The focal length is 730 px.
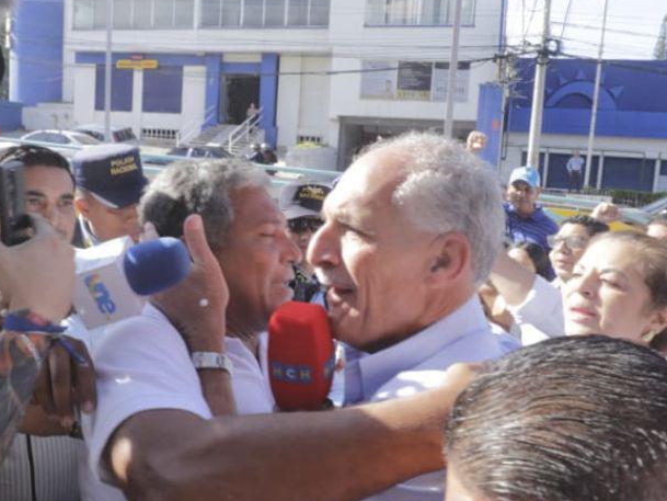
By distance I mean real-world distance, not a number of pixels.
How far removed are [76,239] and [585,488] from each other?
355 centimetres

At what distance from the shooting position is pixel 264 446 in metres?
1.22

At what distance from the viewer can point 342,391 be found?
1978mm

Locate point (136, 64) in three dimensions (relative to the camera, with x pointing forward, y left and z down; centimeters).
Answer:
(3321, 922, -871)

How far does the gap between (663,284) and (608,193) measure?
2841cm

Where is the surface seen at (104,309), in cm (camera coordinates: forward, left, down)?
(207, 66, 17)

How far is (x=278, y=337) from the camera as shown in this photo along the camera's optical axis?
1513 mm

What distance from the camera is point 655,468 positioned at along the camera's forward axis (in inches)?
37.2

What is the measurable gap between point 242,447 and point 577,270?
194 cm

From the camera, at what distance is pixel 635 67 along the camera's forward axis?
31155 mm

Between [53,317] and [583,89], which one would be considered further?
[583,89]

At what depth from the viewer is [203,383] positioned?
1463 mm

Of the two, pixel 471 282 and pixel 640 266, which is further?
pixel 640 266

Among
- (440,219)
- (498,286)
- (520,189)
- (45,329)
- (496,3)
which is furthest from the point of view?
(496,3)

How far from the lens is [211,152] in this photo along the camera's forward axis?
2334 centimetres

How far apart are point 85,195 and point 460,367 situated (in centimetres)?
262

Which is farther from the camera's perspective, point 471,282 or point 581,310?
point 581,310

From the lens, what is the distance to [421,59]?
2998cm

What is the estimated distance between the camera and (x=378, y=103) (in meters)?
30.5

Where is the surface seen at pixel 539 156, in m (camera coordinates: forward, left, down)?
(31.28, -8.54, -3.98)

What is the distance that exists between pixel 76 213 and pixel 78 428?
1.75 m

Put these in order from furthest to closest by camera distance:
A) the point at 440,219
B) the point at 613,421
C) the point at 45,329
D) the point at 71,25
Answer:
the point at 71,25, the point at 440,219, the point at 45,329, the point at 613,421

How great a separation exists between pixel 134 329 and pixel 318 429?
1.53 ft
